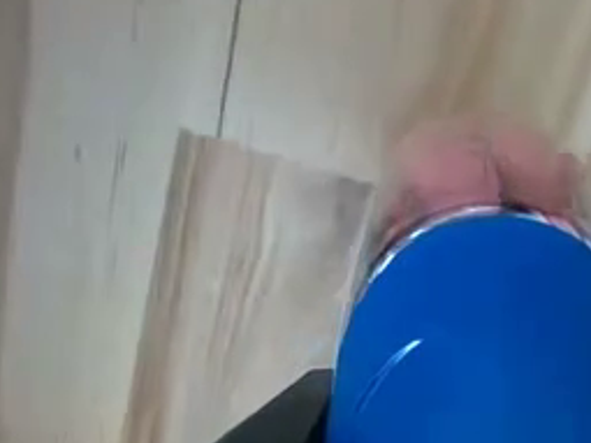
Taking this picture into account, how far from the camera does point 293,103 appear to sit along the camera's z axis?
0.16 m

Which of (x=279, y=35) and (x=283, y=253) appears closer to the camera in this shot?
(x=279, y=35)

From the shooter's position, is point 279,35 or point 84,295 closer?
point 279,35

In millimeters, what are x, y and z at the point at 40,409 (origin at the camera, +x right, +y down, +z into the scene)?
(-64, 49, 204)

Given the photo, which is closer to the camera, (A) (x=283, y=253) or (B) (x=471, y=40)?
(B) (x=471, y=40)

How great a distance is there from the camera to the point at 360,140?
0.16 metres

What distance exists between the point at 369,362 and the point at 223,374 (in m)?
0.12

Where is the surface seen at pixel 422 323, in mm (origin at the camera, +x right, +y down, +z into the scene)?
(14, 11, 83)

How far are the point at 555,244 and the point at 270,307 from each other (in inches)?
4.18

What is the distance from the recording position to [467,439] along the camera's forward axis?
7.2cm

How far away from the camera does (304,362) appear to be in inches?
7.49

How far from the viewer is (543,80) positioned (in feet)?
0.51

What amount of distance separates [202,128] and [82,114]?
25 mm

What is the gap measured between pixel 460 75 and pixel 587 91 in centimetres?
2.8

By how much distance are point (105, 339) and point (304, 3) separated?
0.311 ft

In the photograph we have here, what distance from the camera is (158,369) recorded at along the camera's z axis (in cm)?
19.5

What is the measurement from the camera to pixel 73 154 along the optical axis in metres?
0.17

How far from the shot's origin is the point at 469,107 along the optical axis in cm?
15.9

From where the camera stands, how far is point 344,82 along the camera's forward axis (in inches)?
6.28

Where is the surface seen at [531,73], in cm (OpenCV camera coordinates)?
(5.0, -3.1, 15.4)
